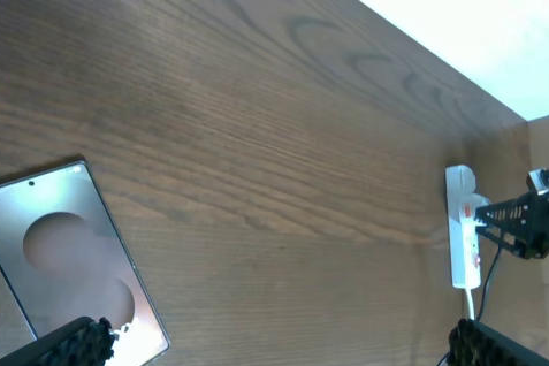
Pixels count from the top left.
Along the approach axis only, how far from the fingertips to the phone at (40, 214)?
Approximately 15.6 centimeters
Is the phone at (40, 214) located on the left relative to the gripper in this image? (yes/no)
Yes
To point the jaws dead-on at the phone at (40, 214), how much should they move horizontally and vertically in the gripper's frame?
Left 16.4 centimeters and down 4.5 centimeters
